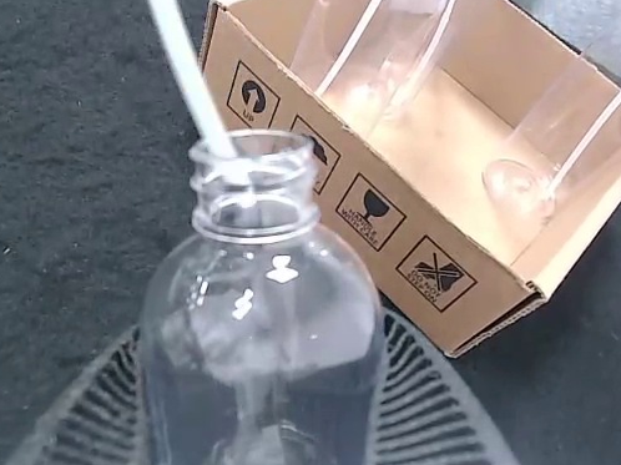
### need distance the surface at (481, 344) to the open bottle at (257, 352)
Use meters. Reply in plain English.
The vector from the surface at (481, 344) to the open bottle at (257, 352) has a length of 0.133 metres.

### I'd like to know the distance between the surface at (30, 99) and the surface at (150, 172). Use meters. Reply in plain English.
The distance separating the surface at (30, 99) and the surface at (150, 172) is roughly 0.056 metres.

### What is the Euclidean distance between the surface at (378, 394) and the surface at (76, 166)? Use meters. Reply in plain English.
A string stretched from the surface at (378, 394) to the surface at (76, 166) would measure 0.144 metres.

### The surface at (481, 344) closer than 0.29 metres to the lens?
Yes

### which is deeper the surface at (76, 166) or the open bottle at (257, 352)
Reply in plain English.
When the surface at (76, 166) and the open bottle at (257, 352) are compared by camera distance, the farther is the surface at (76, 166).

